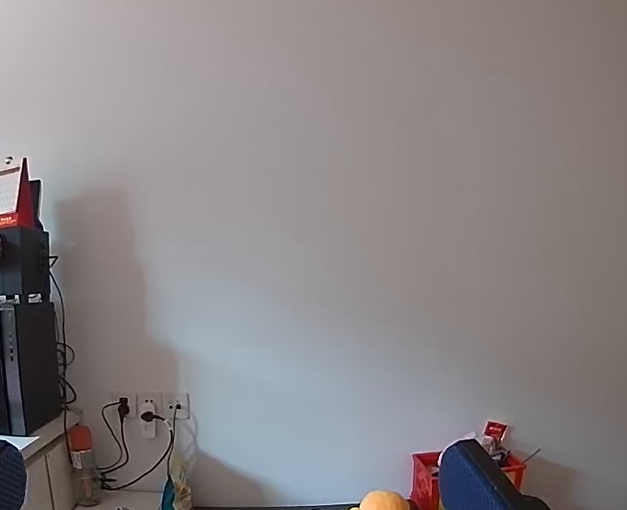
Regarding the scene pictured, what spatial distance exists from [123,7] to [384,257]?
1305mm

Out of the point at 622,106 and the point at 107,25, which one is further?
the point at 622,106

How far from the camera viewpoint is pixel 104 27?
160.1 centimetres

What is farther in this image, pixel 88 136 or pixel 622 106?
pixel 622 106

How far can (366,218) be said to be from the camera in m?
1.622

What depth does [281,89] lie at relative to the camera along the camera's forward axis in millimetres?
1636

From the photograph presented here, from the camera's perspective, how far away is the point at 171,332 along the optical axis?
1524 millimetres

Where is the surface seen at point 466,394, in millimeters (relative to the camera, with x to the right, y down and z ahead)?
(531, 455, 1603)

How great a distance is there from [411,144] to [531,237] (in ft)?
1.766

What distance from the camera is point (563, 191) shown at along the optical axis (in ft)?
5.608

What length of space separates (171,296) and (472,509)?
151.8 cm

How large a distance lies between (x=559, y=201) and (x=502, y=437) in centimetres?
86.3

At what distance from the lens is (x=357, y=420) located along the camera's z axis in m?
1.558

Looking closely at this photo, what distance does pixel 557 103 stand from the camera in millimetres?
1743

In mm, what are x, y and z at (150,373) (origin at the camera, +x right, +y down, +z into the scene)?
(-514, 378, 1506)

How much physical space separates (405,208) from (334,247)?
274 mm

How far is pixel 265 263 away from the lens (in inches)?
62.01

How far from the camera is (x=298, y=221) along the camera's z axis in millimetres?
1599

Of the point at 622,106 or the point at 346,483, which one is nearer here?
the point at 346,483

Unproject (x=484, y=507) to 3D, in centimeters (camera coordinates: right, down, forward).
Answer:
(3.9, 5.3, 9.4)

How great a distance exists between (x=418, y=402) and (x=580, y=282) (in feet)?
2.511
